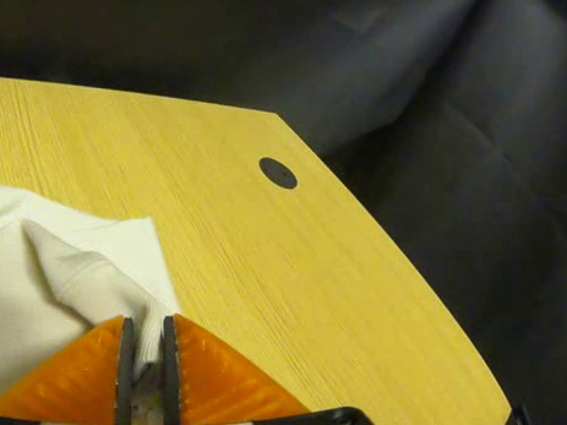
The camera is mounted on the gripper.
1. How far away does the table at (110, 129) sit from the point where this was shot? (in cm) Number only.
32.1
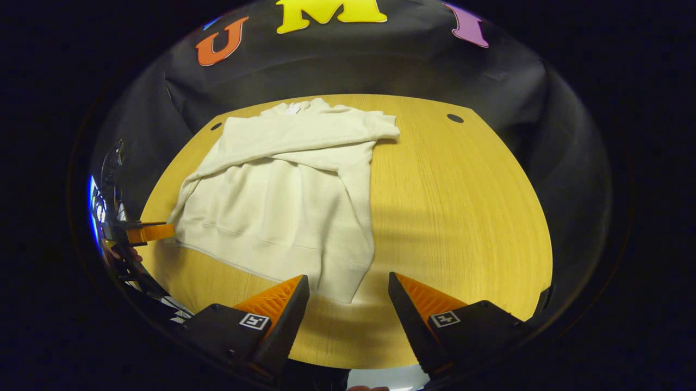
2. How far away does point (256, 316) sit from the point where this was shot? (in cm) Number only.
6.8
